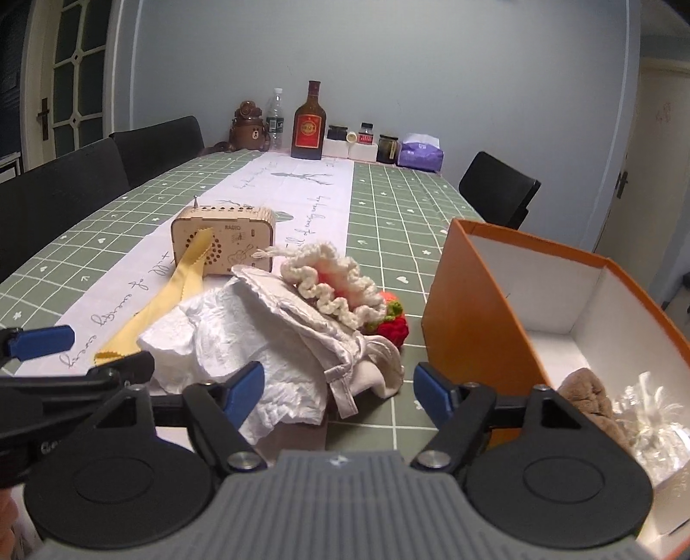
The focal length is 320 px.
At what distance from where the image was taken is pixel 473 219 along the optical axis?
652 mm

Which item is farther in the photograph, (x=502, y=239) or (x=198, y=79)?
(x=198, y=79)

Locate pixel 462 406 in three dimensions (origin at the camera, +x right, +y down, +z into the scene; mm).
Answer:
(34, 32, 80)

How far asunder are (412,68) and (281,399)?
1126 millimetres

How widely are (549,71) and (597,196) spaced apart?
0.600 m

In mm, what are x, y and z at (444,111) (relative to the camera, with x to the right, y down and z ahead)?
(370, -632, 970)

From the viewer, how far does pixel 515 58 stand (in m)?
0.816

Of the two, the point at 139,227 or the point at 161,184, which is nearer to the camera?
the point at 139,227

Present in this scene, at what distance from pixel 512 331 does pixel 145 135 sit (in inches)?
35.00

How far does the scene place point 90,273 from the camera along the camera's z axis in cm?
32.1

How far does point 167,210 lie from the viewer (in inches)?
19.68

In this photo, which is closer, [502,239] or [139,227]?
[502,239]

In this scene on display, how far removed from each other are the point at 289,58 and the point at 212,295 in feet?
3.418

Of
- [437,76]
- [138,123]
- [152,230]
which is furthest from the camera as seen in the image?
[138,123]

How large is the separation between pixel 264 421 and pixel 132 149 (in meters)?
0.747

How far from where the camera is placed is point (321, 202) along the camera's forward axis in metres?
0.597

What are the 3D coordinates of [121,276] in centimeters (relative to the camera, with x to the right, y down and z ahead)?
(-26.3, -1.7, 32.6)

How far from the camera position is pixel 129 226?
435 mm

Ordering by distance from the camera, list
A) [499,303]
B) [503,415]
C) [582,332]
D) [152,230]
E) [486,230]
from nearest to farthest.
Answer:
[503,415]
[499,303]
[486,230]
[582,332]
[152,230]

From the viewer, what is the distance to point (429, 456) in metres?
0.058

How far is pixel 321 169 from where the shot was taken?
2.724 feet

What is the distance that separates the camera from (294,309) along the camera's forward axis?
0.673ft

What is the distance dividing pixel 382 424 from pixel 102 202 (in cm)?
65.1
